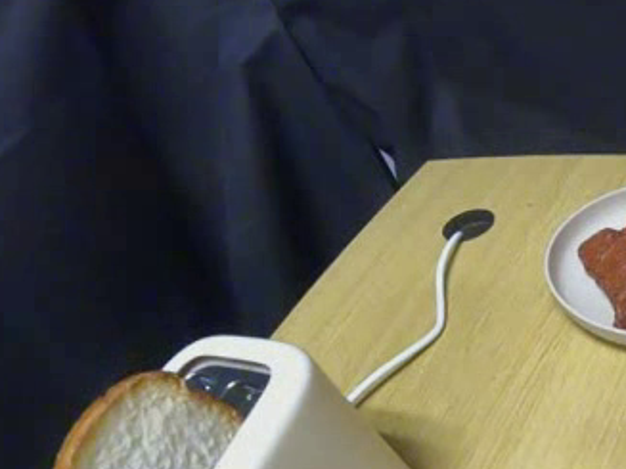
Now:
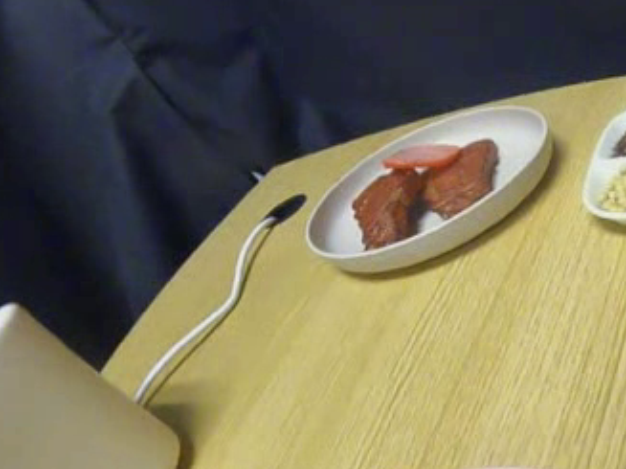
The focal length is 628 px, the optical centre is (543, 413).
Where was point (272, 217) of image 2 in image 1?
[457, 231]
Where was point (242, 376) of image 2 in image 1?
[479, 422]
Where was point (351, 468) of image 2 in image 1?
out of view
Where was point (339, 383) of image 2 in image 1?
[615, 459]
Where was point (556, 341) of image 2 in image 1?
out of view
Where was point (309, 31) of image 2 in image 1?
[484, 26]
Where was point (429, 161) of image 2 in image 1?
out of view
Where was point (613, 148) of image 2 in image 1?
out of view
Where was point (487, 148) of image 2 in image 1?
out of view
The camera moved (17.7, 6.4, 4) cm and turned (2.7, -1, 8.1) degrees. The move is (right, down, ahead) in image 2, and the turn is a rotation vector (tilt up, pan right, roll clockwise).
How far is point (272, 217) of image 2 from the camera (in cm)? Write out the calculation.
Same point in image 1: (457, 231)
Lens distortion: too large to triangulate
Depth by eye ≈ 57.0 cm
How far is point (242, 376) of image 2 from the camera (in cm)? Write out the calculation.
Same point in image 1: (479, 422)
Lens distortion: too large to triangulate
Depth by eye ≈ 40.5 cm
